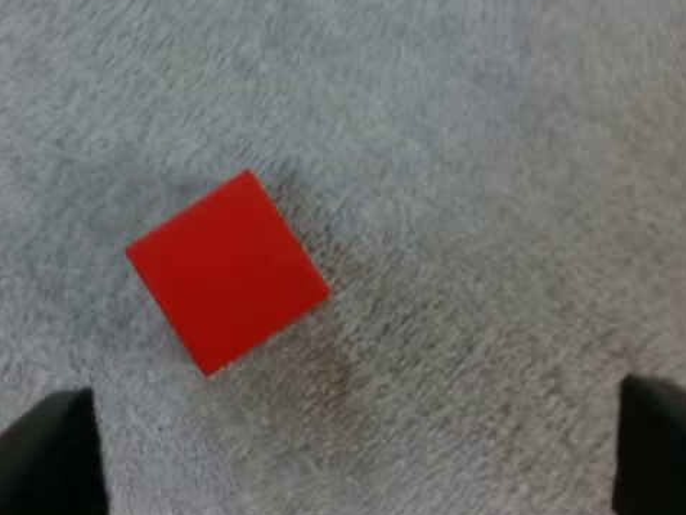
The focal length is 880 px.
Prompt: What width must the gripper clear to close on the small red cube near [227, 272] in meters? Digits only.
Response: 0.039

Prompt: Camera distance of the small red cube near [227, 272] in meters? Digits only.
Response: 0.231

